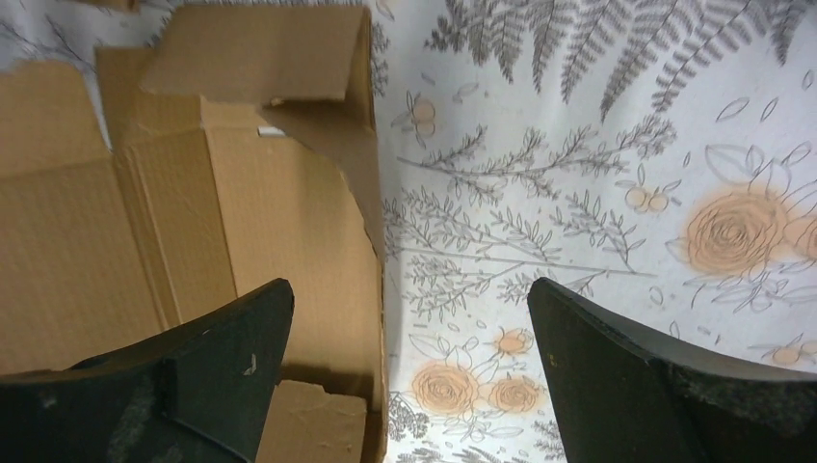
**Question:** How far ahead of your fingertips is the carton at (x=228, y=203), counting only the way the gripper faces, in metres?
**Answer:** 0.074 metres.

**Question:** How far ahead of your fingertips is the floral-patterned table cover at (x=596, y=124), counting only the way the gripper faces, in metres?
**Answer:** 0.072 metres.

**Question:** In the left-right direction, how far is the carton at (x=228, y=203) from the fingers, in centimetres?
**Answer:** 9.8 centimetres to the left.

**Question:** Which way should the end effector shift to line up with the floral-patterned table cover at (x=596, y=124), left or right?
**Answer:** Right.

